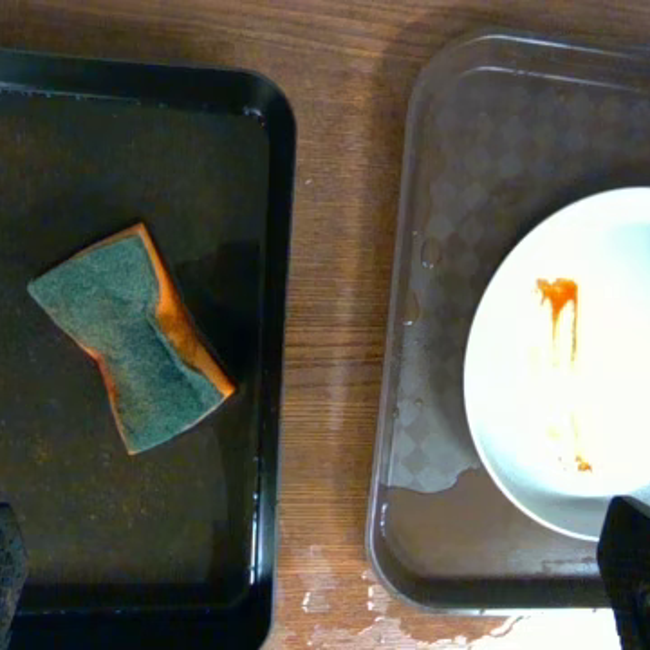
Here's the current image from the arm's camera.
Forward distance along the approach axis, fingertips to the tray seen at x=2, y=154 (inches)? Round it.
Around 8 in to go.
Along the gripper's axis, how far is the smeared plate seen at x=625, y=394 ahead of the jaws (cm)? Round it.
The smeared plate seen at x=625, y=394: 21 cm.
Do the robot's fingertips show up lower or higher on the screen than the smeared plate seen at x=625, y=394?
The robot's fingertips are lower in the camera image.
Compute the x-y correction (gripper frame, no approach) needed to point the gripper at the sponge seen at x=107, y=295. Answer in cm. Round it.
The in-plane displacement from the gripper axis to the sponge seen at x=107, y=295 amounts to 9 cm to the left and 3 cm down.
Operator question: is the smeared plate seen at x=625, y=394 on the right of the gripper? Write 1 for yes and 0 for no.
1
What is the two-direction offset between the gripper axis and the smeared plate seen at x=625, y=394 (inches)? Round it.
The sideways and vertical offset from the gripper's axis to the smeared plate seen at x=625, y=394 is 7 in to the right and 4 in down.
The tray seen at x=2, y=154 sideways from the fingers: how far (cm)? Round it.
For the tray seen at x=2, y=154: 15 cm to the left.
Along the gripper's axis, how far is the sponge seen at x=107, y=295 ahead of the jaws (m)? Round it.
0.17 m ahead.
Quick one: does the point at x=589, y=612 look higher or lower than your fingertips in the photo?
In the photo, the point at x=589, y=612 appears lower than the fingertips.
